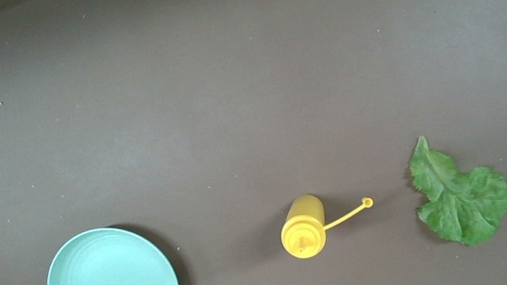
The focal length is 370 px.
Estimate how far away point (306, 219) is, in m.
0.391
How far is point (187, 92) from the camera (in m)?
0.511
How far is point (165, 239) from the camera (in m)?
0.543
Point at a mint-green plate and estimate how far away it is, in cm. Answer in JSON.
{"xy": [109, 273], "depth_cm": 54.6}
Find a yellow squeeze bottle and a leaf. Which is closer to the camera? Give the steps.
Yellow squeeze bottle: pixel (304, 230), depth ~ 37.8 cm
Leaf: pixel (465, 209), depth ~ 50.7 cm
Depths: 37.8 < 50.7
Answer: yellow squeeze bottle
